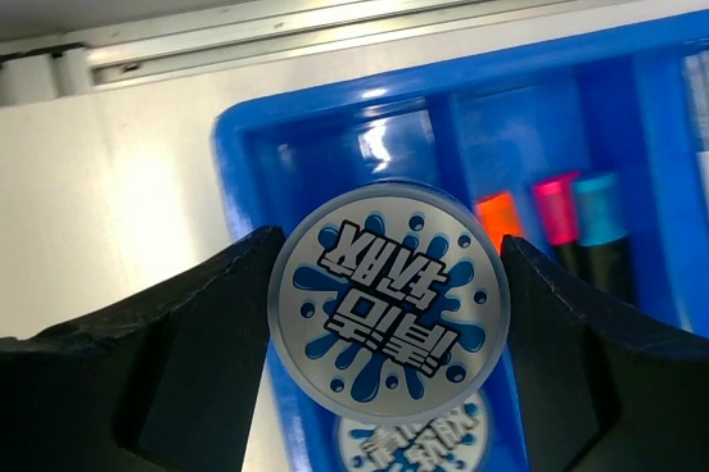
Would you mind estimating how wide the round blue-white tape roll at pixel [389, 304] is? 6.1 cm
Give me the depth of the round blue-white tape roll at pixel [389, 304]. 12.9 cm
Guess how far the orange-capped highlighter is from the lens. 25.2 cm
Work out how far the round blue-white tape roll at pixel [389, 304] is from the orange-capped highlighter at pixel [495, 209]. 13.3 cm
